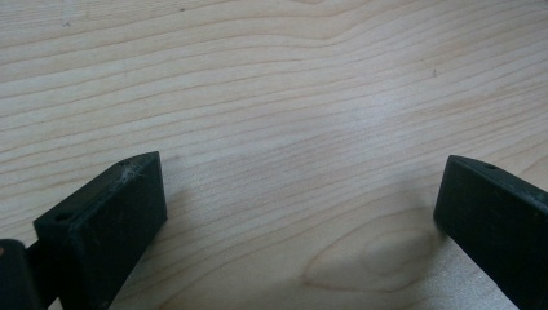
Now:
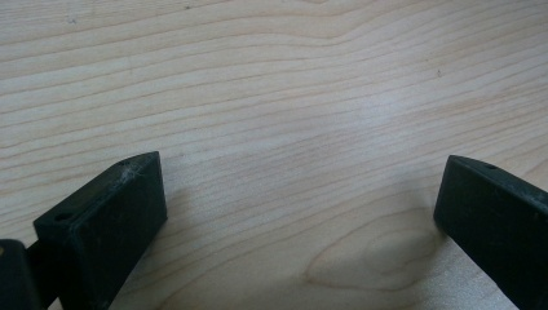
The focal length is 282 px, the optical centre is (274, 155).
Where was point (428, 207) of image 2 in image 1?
[426, 207]
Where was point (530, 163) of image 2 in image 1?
[526, 162]
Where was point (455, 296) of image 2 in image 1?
[453, 296]
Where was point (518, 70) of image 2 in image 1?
[513, 69]
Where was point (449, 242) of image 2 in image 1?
[446, 242]
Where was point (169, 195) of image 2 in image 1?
[167, 198]
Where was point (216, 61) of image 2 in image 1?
[211, 63]
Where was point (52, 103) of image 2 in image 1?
[46, 108]
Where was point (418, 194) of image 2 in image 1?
[415, 194]
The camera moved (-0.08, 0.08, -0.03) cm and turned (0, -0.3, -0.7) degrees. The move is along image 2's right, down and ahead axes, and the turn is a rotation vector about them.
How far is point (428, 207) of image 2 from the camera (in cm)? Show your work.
In image 1: (426, 207)
Lens distortion: small
With the camera's turn undone = (426, 207) rotated by (0, 0.3, 0.7) degrees = (427, 209)
Parallax in y = 209 − 207 = 2 px, too small to triangulate
Depth by eye ≈ 9.9 cm
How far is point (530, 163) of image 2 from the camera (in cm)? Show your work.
In image 1: (526, 162)
Lens distortion: small
With the camera's turn undone = (526, 162) rotated by (0, 0.3, 0.7) degrees = (529, 165)
Parallax in y = 165 − 163 = 2 px, too small to triangulate
Depth by eye ≈ 10.6 cm
